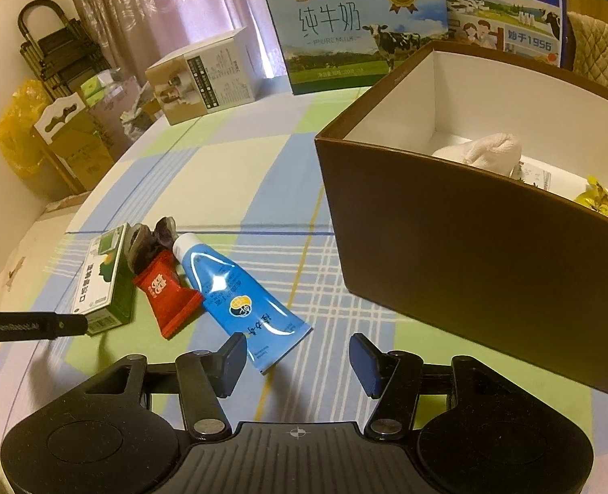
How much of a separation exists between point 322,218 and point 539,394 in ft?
0.726

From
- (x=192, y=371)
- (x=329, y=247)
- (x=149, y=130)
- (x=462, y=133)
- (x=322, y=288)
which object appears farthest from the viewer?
(x=149, y=130)

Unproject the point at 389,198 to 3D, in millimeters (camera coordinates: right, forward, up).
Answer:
(37, 125, 21)

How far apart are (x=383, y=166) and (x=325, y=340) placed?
122 millimetres

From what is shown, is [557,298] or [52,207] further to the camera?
[52,207]

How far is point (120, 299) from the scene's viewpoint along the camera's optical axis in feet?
0.754

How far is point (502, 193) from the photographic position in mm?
89

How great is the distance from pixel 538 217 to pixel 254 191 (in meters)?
0.273

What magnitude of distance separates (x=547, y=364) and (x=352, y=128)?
0.596ft

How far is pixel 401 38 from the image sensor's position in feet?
1.237

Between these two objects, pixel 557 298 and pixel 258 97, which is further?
pixel 258 97

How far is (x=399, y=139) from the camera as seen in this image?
209 millimetres

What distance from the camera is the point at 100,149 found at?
940mm

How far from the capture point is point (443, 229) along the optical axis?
0.389 ft

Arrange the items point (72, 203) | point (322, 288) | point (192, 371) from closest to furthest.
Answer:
1. point (192, 371)
2. point (322, 288)
3. point (72, 203)

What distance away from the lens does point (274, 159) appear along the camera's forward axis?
35.0 centimetres

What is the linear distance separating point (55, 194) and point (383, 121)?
1705mm

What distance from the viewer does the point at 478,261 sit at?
11.8 cm

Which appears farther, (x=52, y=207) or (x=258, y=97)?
(x=52, y=207)

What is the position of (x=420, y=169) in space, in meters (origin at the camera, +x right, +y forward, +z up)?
(0.044, 0.105, 0.029)

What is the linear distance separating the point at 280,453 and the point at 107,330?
261 millimetres

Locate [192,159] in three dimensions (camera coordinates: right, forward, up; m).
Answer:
(-0.160, 0.405, 0.129)

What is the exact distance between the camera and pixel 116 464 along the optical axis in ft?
0.119
